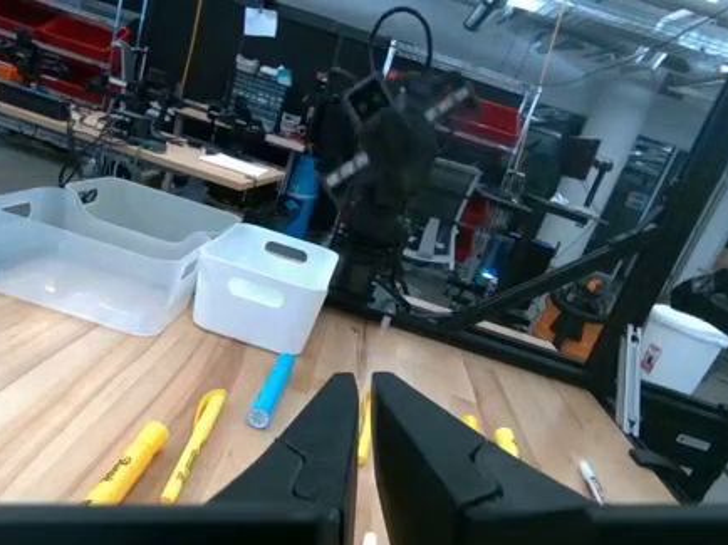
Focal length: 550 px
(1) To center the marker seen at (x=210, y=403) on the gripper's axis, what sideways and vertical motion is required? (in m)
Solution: left by 0.096 metres and down by 0.163 metres
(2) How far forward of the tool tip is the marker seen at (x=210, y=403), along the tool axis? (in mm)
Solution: 280 millimetres
